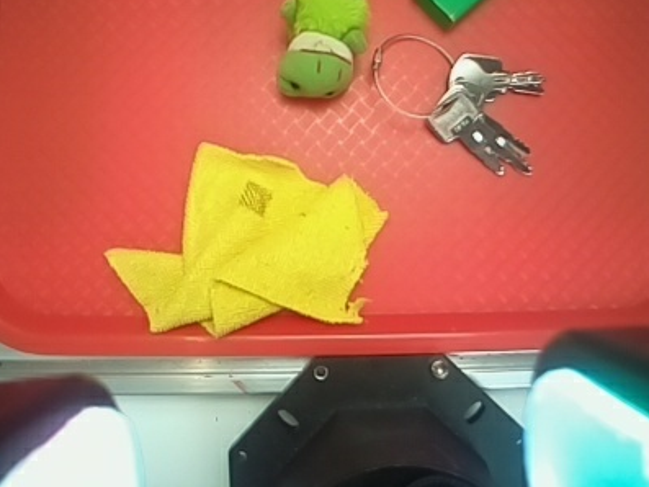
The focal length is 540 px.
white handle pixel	no white handle in view
the point at (71, 229) depth from viewpoint	29 centimetres
the point at (334, 383) distance to camera	27 centimetres
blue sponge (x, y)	not in view
tray (x, y)	(71, 67)
